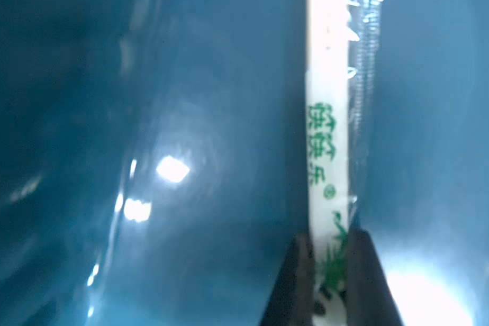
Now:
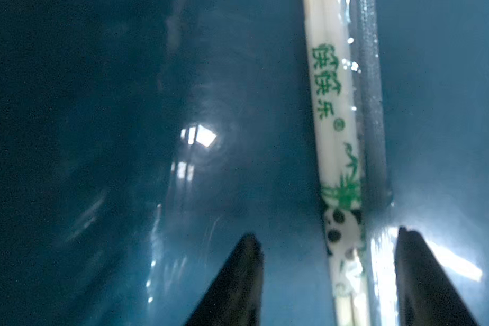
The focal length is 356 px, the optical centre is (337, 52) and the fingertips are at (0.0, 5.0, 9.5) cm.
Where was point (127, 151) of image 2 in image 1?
[66, 187]
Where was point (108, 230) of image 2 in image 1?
[34, 278]
